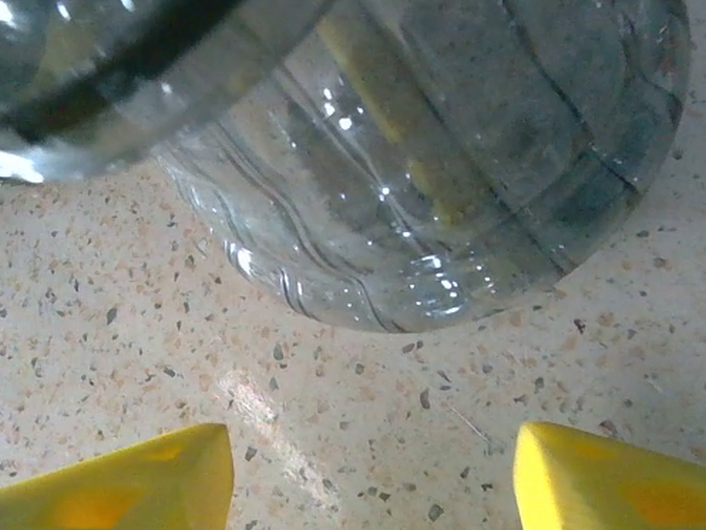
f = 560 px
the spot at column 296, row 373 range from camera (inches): 5.4
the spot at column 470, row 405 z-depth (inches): 4.6
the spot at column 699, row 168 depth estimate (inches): 4.3
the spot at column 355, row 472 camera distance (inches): 4.9
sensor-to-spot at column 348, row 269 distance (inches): 3.7
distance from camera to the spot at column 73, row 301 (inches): 6.7
